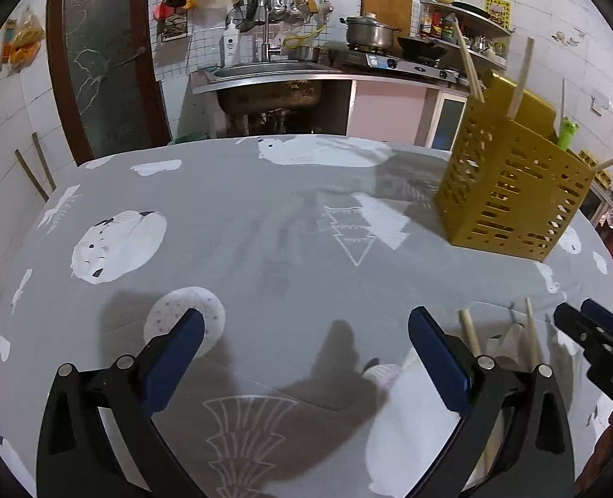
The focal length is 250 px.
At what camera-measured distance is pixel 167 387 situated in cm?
6.8

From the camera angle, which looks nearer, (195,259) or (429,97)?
(195,259)

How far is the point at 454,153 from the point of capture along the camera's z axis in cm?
20.6

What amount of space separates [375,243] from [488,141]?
0.428 feet

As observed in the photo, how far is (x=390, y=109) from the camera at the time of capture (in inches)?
41.41

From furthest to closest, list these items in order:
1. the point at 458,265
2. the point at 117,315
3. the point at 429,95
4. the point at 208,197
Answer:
the point at 429,95
the point at 208,197
the point at 458,265
the point at 117,315

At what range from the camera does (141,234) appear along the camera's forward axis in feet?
0.643

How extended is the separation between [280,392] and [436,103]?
147.8 centimetres

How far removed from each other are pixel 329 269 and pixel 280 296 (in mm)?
42

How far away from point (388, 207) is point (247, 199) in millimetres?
138

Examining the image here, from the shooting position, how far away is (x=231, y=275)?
0.174 m

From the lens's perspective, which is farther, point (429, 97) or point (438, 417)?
point (429, 97)

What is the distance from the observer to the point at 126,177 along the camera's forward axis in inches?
10.09

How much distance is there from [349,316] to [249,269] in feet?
0.260

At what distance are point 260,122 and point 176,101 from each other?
503mm

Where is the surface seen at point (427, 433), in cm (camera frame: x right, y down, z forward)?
(7.2, 11.1, 10.5)

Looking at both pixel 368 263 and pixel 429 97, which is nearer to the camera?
pixel 368 263

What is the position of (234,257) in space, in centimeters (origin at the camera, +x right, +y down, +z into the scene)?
(-5.5, 0.7, 18.6)

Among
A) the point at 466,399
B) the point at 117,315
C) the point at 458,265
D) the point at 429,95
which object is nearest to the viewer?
the point at 466,399

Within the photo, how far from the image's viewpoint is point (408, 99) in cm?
103.4

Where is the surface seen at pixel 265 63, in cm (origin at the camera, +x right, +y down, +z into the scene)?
(-19.6, -88.0, 93.5)

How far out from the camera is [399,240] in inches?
8.11

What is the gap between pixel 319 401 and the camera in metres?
0.123
